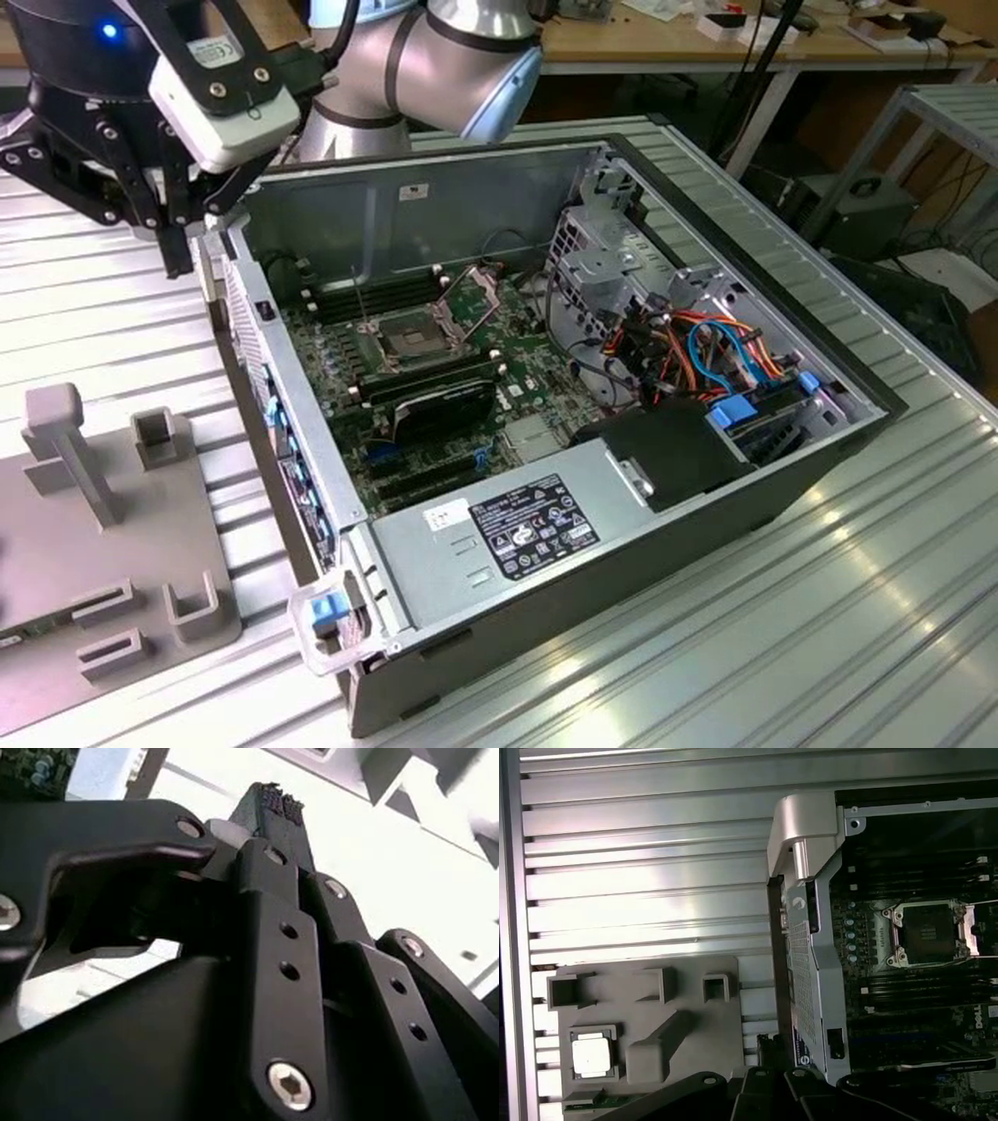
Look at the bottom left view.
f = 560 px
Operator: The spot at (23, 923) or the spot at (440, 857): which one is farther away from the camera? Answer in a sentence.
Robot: In terms of distance to the camera, between the spot at (23, 923) and the spot at (440, 857) the larger belongs to the spot at (440, 857).
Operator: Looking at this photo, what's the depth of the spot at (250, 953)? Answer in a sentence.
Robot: In this image, the depth of the spot at (250, 953) is roughly 91 millimetres.
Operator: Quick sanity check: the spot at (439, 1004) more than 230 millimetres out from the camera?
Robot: no
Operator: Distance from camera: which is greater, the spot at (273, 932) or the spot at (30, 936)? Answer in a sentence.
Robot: For the spot at (273, 932) versus the spot at (30, 936), the deeper object is the spot at (273, 932).
